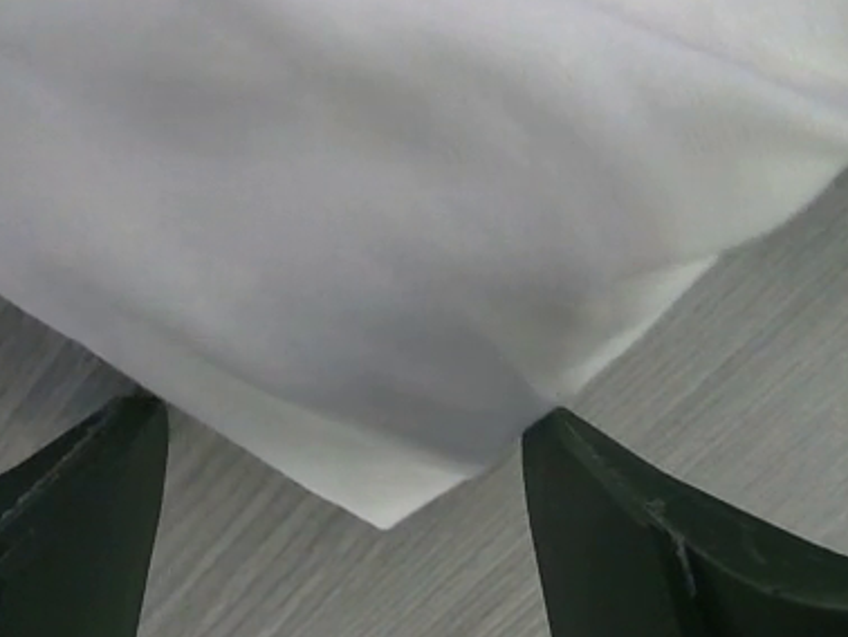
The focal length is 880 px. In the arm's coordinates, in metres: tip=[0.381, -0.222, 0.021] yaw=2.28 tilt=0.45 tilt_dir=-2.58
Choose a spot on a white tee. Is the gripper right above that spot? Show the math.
White tee: at (346, 90)
Going straight down, the gripper lands at: (341, 415)
Error right in the image ≈ 0.001 m
Error up in the image ≈ 0.057 m
Image right, in the arm's axes = (cos(yaw), sin(yaw)) = (cos(2.28), sin(2.28)) = (-0.651, 0.759)
Image up, in the arm's axes = (-sin(yaw), cos(yaw)) = (-0.759, -0.651)
Move = error right × image right + error up × image up = 0.001 × (-0.651, 0.759) + 0.057 × (-0.759, -0.651) = (-0.044, -0.036) m
New position = tip + move = (0.381, -0.222) + (-0.044, -0.036) = (0.337, -0.258) m
Length of the move = √((-0.044)² + (-0.036)²) = 0.057 m
Lined up (within 0.02 m)? 0.057 ≥ 0.02, so no
